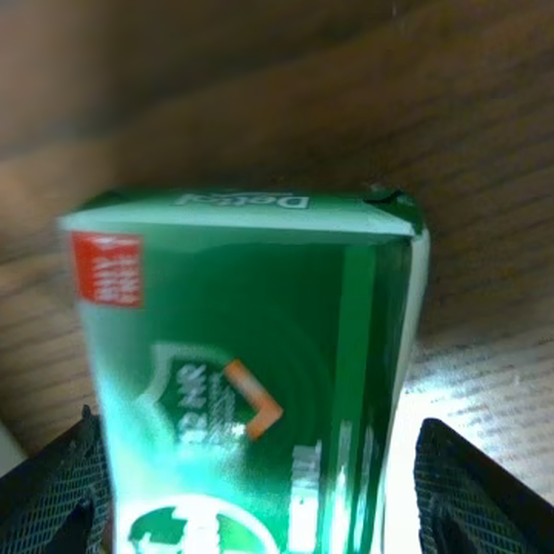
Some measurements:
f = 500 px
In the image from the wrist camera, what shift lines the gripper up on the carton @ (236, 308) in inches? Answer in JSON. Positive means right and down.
{"right_in": -0.1, "down_in": -1.5}

